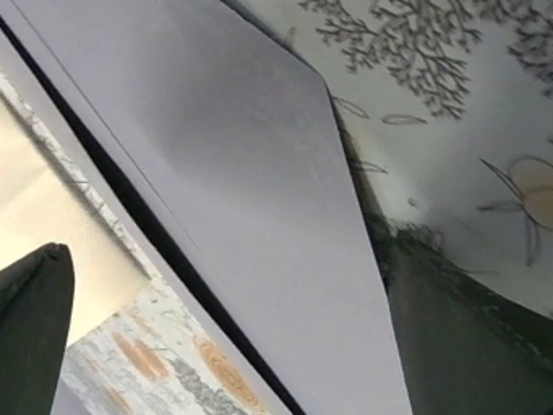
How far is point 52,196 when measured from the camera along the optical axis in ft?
0.960

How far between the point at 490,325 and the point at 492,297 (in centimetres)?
1.3

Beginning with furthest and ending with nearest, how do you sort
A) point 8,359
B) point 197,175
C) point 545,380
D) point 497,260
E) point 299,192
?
point 197,175, point 299,192, point 497,260, point 8,359, point 545,380

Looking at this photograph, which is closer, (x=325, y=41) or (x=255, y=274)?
(x=325, y=41)

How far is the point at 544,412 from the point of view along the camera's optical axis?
0.078 meters

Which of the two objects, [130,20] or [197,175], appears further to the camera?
[197,175]

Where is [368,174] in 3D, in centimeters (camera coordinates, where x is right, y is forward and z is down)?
(1.8, 14.3, -0.7)

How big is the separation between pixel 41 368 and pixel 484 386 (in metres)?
0.074

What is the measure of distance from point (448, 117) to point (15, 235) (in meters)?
0.232

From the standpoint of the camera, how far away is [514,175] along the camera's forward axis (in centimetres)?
11.5

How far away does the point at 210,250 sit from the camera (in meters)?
0.211

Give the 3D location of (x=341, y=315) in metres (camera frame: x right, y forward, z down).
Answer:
(0.016, 0.182, 0.027)

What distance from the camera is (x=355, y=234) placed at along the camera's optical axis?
15.5cm

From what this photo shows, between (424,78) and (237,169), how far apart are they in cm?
6.6

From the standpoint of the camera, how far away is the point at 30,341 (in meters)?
0.117

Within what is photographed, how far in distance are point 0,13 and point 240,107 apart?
3.63 inches

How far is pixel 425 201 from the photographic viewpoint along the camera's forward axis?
0.136 m

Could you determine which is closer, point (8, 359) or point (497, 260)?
point (8, 359)

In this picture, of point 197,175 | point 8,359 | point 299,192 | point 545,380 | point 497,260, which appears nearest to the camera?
point 545,380

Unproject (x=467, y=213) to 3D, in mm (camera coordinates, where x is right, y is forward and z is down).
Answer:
(34, 130, 1)

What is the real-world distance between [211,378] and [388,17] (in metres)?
0.251

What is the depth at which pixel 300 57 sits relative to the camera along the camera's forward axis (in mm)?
134

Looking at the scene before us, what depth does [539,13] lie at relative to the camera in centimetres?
9.3
